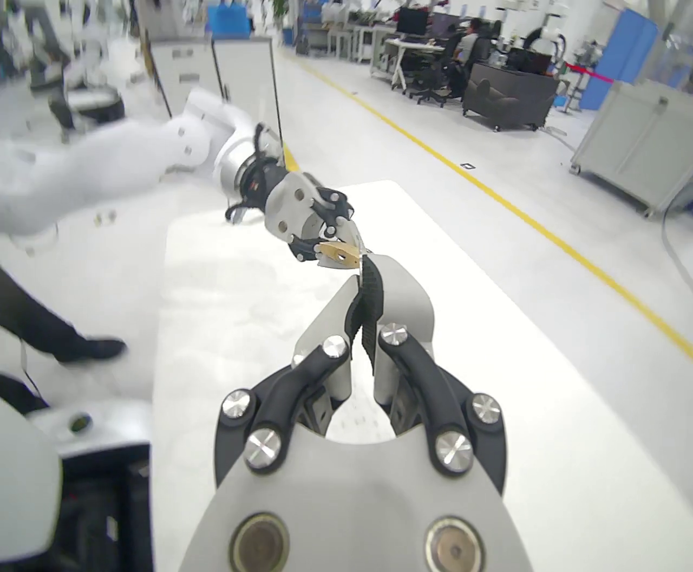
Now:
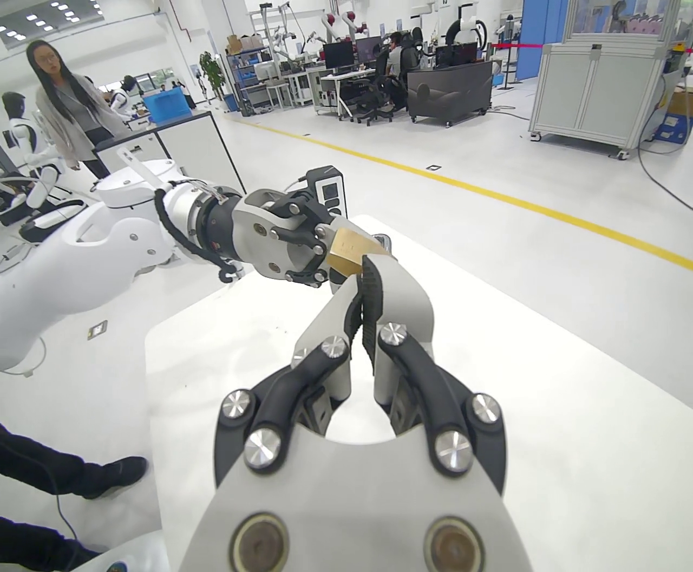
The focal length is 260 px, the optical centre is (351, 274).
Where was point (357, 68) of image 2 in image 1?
[426, 41]
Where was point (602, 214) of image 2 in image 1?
[608, 261]
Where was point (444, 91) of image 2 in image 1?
[503, 94]
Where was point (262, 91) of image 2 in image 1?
[323, 34]
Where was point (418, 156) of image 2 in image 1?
[457, 150]
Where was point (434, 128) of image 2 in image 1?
[482, 127]
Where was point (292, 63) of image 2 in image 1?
[362, 15]
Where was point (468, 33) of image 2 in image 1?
[546, 43]
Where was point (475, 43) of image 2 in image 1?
[550, 56]
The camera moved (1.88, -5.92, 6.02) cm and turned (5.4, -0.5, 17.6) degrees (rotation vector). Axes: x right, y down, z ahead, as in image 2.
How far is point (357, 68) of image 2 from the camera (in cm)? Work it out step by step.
Same point in image 1: (426, 41)
Lens distortion: too large to triangulate
Estimated depth ~ 449.1 cm
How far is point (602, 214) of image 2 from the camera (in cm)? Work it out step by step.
Same point in image 1: (608, 261)
Lens distortion: too large to triangulate
Estimated depth ~ 161.9 cm
